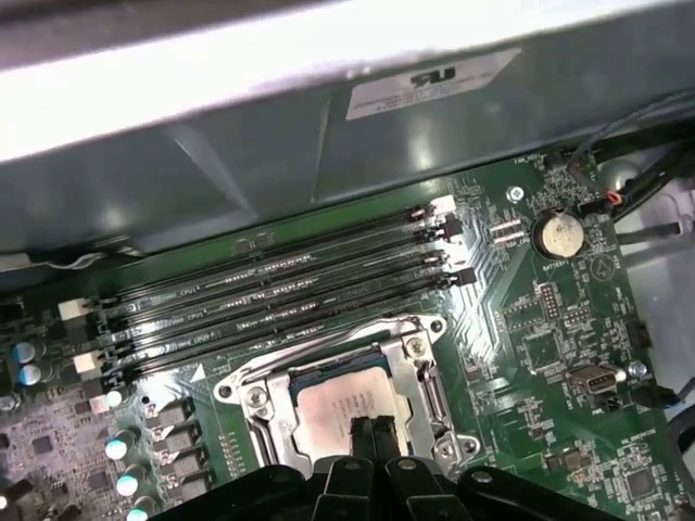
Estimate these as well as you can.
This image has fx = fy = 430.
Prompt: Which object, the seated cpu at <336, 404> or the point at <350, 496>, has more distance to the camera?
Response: the seated cpu at <336, 404>

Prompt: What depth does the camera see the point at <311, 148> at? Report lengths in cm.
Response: 10.0 centimeters

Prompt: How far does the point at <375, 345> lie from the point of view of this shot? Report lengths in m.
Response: 0.183 meters

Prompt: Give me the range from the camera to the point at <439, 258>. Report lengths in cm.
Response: 18.3 centimeters

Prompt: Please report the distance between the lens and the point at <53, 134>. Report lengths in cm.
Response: 3.4 centimeters

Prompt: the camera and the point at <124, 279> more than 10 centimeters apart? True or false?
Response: true

